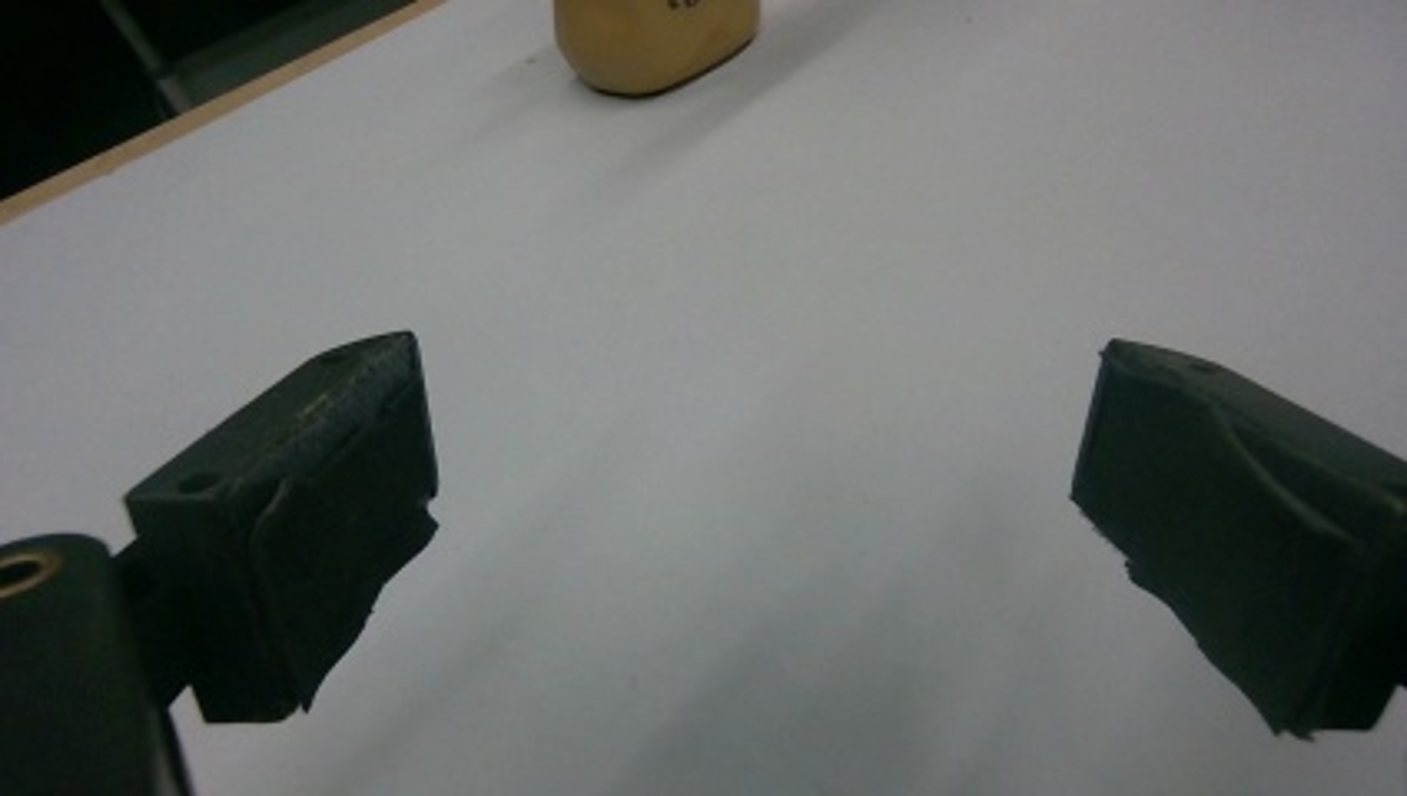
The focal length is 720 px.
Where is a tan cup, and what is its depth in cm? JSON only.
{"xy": [642, 44], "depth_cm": 26.4}
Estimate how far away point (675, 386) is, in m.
0.177
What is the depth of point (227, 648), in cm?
6.5
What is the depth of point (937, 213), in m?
0.205
